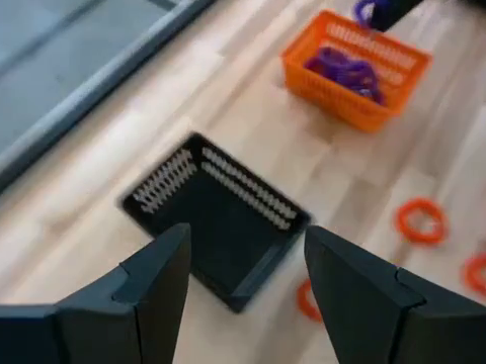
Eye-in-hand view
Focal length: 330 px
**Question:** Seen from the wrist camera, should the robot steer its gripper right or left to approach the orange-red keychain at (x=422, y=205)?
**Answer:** right

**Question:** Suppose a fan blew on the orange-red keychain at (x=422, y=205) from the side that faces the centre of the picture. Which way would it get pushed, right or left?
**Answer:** right

